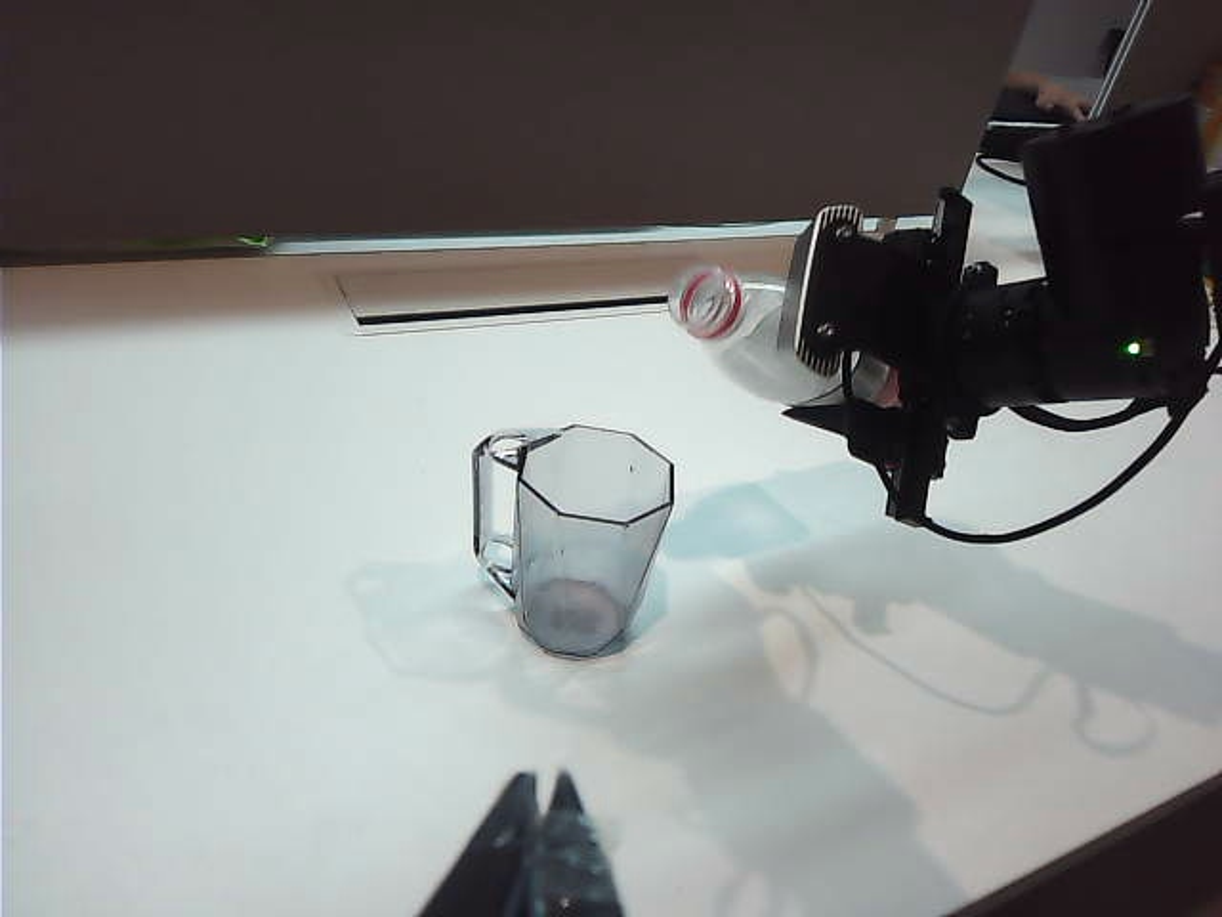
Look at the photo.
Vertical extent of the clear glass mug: 10.3 centimeters.
